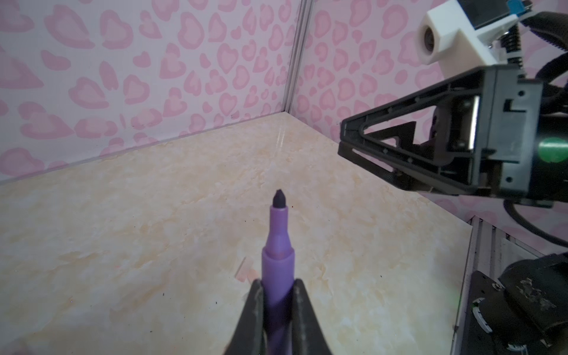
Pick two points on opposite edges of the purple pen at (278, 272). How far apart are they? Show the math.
Real span ~ 1.2 cm
Opposite edges: (262, 272), (293, 272)
Span in the image = 293 - 262 = 31 px
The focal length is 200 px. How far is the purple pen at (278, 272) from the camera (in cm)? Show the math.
Distance = focal length * real span / span in the image = 200 * 1.2 / 31 = 7.7 cm
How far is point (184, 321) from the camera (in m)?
0.273
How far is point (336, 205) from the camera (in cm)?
49.1
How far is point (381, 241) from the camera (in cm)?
43.4
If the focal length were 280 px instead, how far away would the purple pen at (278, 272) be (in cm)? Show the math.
Distance = focal length * real span / span in the image = 280 * 1.2 / 31 = 10.8 cm
